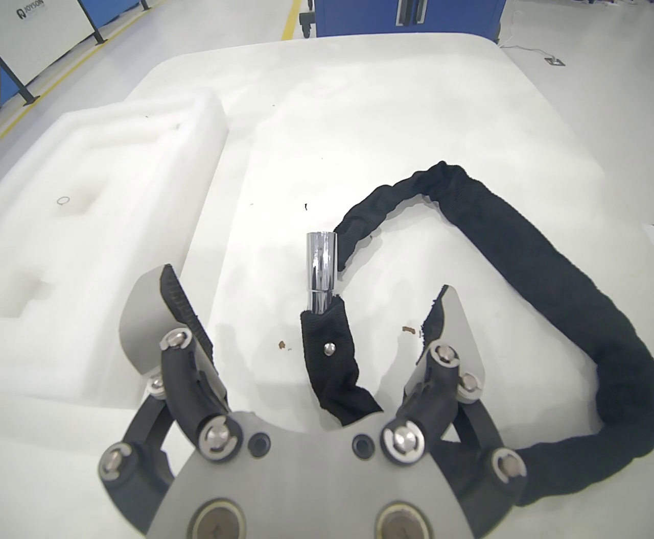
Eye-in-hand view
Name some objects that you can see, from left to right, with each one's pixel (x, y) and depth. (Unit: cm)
1. white foam tray: [109, 195], 20.2 cm
2. blue metal cabinet: [481, 18], 72.6 cm

